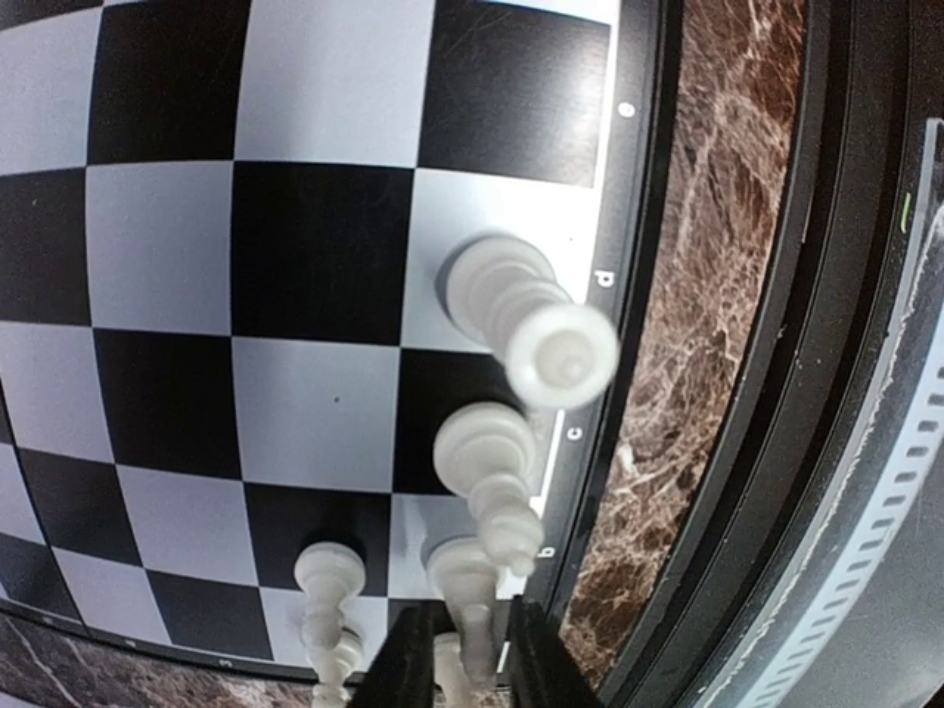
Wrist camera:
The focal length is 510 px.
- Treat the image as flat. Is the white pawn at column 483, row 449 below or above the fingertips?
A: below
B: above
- B: above
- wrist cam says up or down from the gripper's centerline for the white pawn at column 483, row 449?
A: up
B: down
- A: up
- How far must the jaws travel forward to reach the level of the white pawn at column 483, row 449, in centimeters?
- 1.1cm
